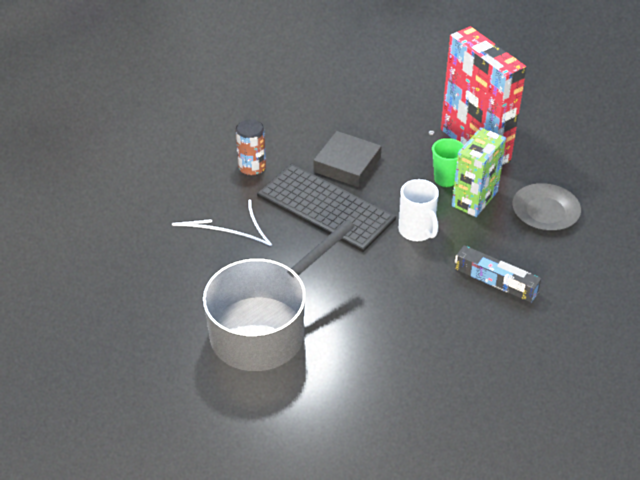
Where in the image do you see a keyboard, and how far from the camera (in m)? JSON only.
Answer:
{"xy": [326, 206], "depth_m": 2.392}

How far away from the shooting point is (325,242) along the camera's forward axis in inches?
84.67

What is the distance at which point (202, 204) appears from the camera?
242.3 cm

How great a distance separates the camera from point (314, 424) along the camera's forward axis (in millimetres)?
1997

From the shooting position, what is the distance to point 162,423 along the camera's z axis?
1999 mm

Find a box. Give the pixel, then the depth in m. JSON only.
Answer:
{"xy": [481, 90], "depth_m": 2.398}

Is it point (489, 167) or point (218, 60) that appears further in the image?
point (218, 60)

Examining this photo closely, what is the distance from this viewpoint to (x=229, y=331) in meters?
2.01

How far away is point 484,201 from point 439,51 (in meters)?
0.61

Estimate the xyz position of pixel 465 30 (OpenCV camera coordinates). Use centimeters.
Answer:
(33.5, -48.2, 242.1)

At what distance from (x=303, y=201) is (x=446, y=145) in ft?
1.18

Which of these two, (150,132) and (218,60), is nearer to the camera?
(150,132)

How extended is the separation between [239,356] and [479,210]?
2.245 feet

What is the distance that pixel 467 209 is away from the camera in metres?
2.39

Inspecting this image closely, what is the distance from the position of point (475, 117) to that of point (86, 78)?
1.03 m

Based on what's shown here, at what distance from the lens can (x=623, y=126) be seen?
2.62 m

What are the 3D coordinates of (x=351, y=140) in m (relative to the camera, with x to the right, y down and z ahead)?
(0.075, -0.238, 2.522)

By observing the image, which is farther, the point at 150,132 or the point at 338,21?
the point at 338,21

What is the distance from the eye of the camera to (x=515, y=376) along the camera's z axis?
2.07m
